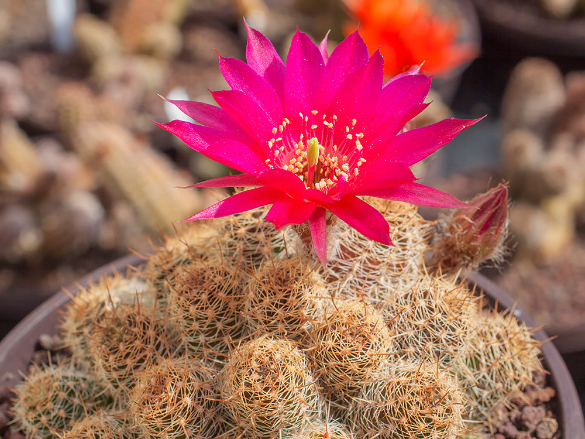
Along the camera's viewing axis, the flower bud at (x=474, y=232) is 18.4 cm out.
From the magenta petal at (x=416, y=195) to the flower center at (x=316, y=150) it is 2.2 cm.
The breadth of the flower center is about 2.0 cm.
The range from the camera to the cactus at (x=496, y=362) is 18.5 cm.
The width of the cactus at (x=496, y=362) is 1.5 cm.
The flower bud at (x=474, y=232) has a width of 1.4 cm.
